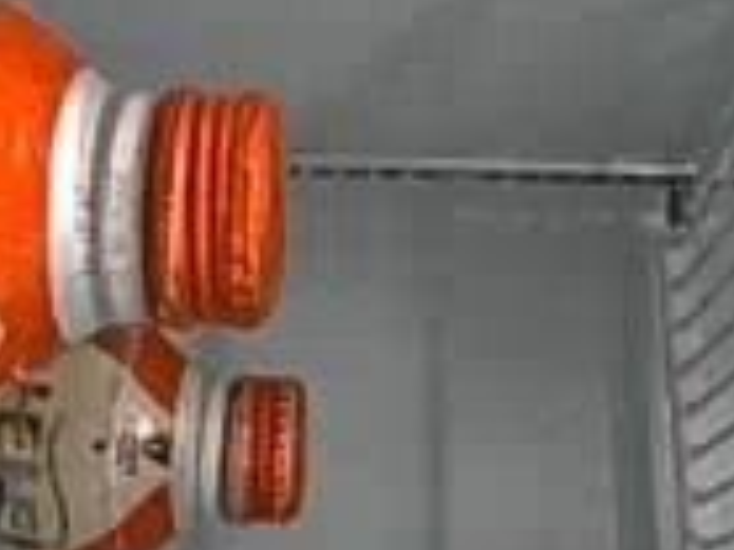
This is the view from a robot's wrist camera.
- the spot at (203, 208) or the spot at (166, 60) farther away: the spot at (166, 60)
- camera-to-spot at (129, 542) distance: 29 cm
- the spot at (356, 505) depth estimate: 46 cm
